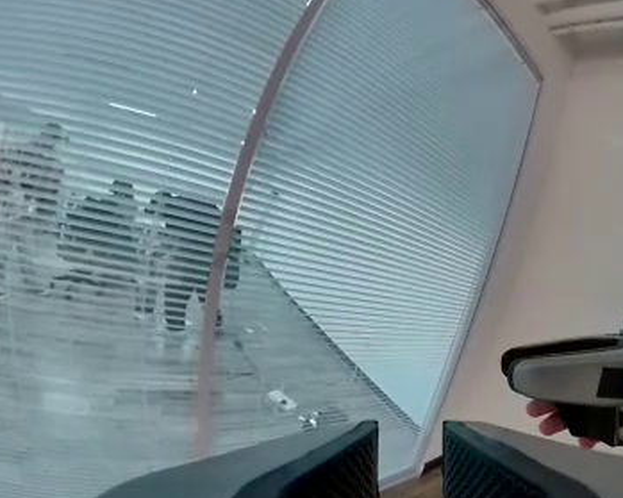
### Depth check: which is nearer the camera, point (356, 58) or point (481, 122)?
Point (356, 58).

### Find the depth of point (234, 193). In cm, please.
69.9 centimetres.

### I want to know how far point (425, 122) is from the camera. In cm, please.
84.7 centimetres.

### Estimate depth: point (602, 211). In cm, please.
82.1 centimetres.

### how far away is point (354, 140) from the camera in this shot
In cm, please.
78.4 centimetres.

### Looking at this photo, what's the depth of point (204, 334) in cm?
71.6 centimetres.

